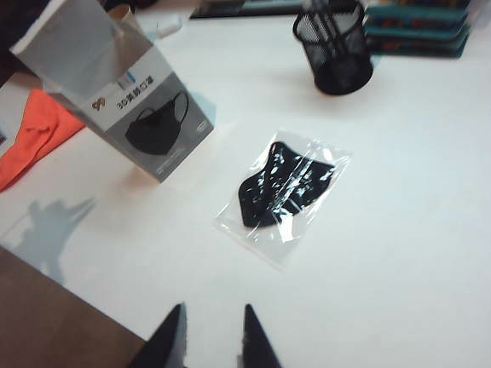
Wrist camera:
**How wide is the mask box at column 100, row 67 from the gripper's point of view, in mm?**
129 mm

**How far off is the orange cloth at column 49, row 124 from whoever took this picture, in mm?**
777 mm

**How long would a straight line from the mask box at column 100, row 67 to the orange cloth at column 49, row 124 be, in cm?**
31.9 cm

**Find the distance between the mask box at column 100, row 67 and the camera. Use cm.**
53.2 cm

